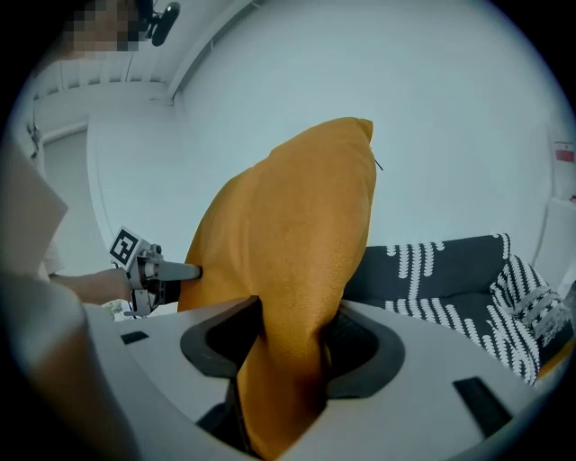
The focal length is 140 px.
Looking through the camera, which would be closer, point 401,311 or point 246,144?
point 401,311

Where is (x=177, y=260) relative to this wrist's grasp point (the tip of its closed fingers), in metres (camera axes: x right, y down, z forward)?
(-1.066, 0.242, 0.978)

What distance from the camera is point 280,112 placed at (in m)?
0.673

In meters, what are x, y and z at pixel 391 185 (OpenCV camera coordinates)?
(0.502, -0.220, 0.551)

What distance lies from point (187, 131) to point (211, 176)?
0.731 m

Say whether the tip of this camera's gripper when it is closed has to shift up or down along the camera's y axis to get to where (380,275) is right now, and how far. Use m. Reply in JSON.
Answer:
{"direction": "down", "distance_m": 0.193}

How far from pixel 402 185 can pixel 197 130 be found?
1.756 meters

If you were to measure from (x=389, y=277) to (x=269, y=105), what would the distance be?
1240 millimetres

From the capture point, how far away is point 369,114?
484 mm

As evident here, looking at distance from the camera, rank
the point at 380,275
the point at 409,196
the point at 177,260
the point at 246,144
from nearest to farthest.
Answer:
the point at 409,196 → the point at 380,275 → the point at 246,144 → the point at 177,260

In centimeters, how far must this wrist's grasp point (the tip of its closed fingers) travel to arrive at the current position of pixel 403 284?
80.6

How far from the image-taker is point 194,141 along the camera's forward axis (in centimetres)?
110.7

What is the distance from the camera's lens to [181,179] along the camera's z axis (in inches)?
44.88

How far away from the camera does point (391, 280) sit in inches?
23.72

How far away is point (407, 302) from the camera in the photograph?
1.829 feet

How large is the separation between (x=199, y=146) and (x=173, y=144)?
429 millimetres

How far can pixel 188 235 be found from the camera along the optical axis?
114.6 centimetres

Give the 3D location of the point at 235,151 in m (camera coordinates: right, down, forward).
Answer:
(-0.405, -0.595, 0.908)

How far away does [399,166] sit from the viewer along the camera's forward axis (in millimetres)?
506

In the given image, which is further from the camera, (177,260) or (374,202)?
(177,260)

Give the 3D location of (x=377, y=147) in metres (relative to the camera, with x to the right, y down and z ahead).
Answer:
(0.428, -0.400, 0.527)

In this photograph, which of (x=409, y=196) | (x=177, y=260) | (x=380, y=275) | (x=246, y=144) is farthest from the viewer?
(x=177, y=260)

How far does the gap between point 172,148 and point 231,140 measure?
0.884 m

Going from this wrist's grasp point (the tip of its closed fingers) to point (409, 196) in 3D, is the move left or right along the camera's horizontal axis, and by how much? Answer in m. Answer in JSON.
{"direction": "right", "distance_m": 0.591}

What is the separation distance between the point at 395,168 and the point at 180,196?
5.531 feet

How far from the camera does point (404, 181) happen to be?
51.5 cm
